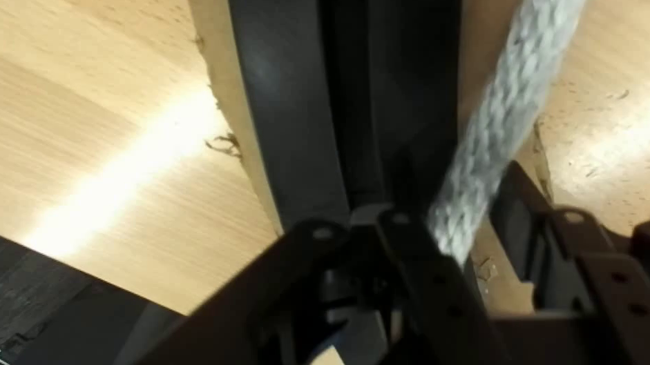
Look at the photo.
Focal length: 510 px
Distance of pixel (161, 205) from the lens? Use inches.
11.6 in
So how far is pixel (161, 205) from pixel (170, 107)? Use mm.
65 mm
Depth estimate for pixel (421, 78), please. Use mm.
136 mm
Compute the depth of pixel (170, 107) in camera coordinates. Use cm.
25.5 cm
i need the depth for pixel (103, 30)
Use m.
0.238 m
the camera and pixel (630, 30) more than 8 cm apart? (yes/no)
yes
